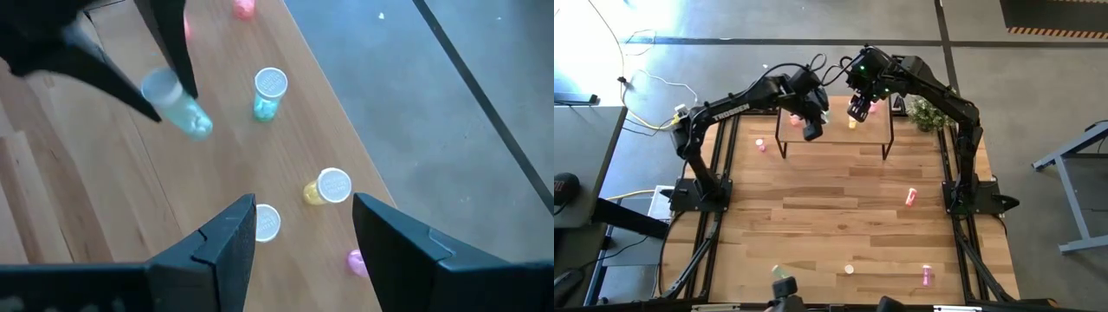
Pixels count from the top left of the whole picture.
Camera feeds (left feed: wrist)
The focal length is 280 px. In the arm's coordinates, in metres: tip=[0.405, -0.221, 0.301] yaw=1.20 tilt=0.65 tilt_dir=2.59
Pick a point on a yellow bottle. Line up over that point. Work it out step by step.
Yellow bottle: pixel (326, 187)
Going straight down, the gripper lands at: (279, 218)
Offset right in the picture ≈ 0.035 m
Offset up in the picture ≈ 0.023 m
Picture right, in the arm's axes = (cos(yaw), sin(yaw)) = (cos(1.20), sin(1.20)) = (0.362, 0.932)
Picture up, in the arm's axes = (-sin(yaw), cos(yaw)) = (-0.932, 0.362)
Move = offset right * picture right + offset up * picture up = 0.035 * (0.362, 0.932) + 0.023 * (-0.932, 0.362) = (-0.009, 0.041) m
New position = tip + move = (0.405, -0.221) + (-0.009, 0.041) = (0.396, -0.180) m
Length of the move = sqrt((-0.009)^2 + 0.041^2) = 0.042 m
Lined up before the move (within 0.02 m)? 0.042 >= 0.02, so no
